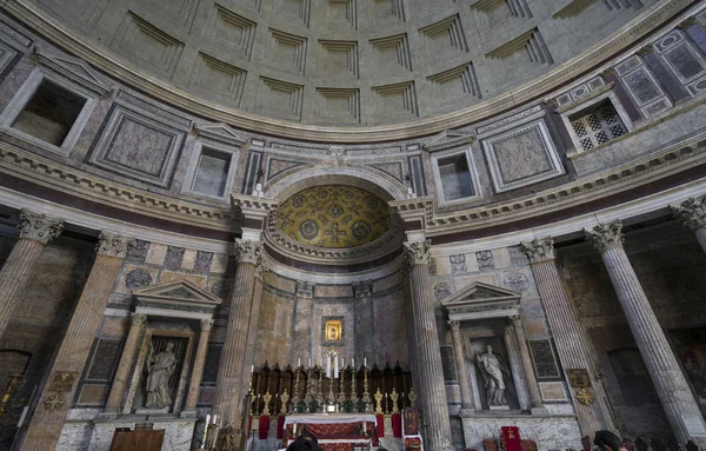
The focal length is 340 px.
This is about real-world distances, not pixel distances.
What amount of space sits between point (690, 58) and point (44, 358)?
2353 cm

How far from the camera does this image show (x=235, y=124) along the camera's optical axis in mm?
16031

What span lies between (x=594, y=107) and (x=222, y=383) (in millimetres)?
16689

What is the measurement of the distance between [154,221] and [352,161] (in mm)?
8606

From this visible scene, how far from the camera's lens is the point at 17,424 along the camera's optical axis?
391 inches

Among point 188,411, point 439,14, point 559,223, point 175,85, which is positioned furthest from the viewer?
point 439,14

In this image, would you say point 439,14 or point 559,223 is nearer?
point 559,223

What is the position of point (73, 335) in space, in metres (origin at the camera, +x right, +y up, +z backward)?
(-8.14, -3.19, -10.04)

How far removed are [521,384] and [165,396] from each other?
1117cm

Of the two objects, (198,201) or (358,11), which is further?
(358,11)

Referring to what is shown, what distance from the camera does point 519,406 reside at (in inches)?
424

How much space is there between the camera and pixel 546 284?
38.4 ft

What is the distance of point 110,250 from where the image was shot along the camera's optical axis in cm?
1136

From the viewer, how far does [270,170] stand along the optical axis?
15.5m

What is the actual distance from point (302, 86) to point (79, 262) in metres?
12.8

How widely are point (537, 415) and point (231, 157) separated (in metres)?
14.9

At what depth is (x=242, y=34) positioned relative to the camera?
1838 cm

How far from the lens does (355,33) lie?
763 inches

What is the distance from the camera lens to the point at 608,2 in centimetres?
1449

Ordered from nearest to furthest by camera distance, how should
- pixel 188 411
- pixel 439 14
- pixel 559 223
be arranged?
pixel 188 411 < pixel 559 223 < pixel 439 14

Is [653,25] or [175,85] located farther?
[175,85]

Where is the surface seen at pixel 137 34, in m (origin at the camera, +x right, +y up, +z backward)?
(-9.72, 8.58, -15.52)

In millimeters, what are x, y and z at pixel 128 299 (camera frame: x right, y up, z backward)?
(-7313, -2418, -11250)
